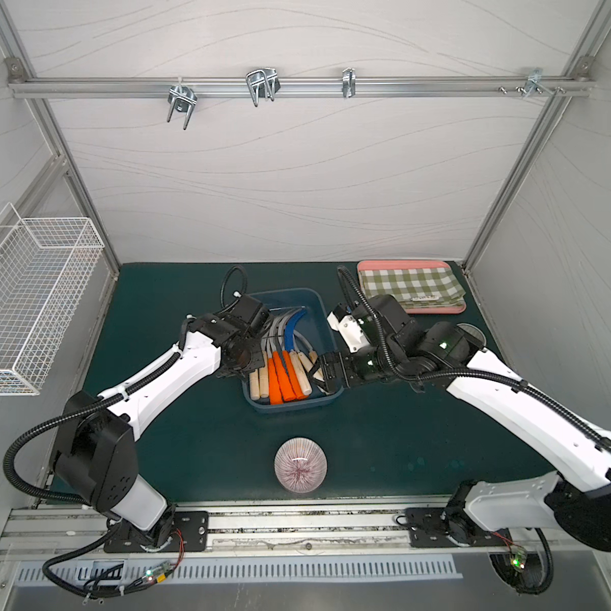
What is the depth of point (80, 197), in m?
1.026
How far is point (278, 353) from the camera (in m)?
1.009
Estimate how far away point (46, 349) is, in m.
0.617
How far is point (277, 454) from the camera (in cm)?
80.3
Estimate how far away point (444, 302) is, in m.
1.130
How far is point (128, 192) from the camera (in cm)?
104.5
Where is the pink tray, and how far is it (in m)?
(364, 266), 1.248 m
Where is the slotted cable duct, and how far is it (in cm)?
(92, 571), 72.8 cm
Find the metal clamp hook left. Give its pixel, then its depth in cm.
(181, 97), 81.1 cm
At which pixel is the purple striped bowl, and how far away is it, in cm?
(300, 465), 82.4 cm
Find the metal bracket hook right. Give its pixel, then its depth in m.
(534, 80), 0.780 m
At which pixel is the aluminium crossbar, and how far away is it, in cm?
(554, 85), 81.2 cm
